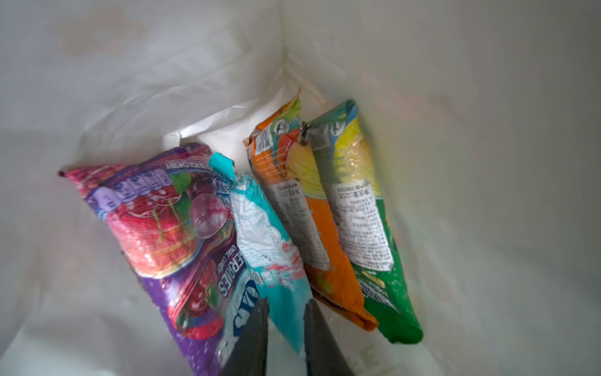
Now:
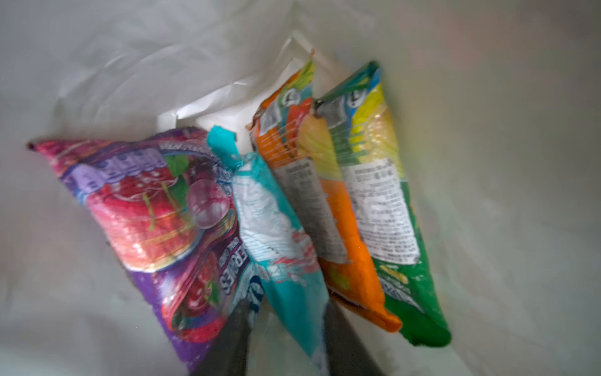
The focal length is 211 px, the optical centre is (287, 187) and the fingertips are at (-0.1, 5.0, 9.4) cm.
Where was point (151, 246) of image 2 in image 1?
[159, 255]
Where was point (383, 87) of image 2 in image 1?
[359, 120]
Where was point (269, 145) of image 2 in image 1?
[263, 164]
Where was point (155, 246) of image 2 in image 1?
[163, 256]
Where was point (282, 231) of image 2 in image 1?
[274, 241]
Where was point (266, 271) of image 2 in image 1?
[260, 276]
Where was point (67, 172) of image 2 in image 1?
[90, 194]
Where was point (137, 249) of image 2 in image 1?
[147, 259]
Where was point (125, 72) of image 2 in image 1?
[138, 106]
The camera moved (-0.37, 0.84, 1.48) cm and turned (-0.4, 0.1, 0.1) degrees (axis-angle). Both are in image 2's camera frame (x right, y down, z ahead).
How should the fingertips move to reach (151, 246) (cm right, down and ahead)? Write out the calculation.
In image 1: (159, 255)
Lens distortion: small, but non-square pixels can throw off triangulation
Estimated depth ≈ 10.6 cm
Right of the camera ≈ -6.8 cm
Down from the camera ≈ 2.7 cm
Offset = (right, down, depth) − fingertips = (-6.8, 2.7, 10.6) − (-0.1, 5.0, 9.4) = (-6.7, -2.3, 1.2) cm
Between the fingers? no
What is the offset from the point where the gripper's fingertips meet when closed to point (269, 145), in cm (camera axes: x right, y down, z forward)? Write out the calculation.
In image 1: (263, 164)
Lens distortion: small, but non-square pixels can throw off triangulation
Estimated depth ≈ 14.1 cm
Right of the camera = (x − centre x) × depth ÷ focal length = (269 − 287) × 14.1 ÷ 211 = -1.2 cm
Down from the camera = (y − centre y) × depth ÷ focal length = (145 − 187) × 14.1 ÷ 211 = -2.8 cm
Offset = (right, down, depth) − fingertips = (-1.2, -2.8, 14.1) − (-0.1, 5.0, 9.4) = (-1.1, -7.8, 4.7) cm
Between the fingers? no
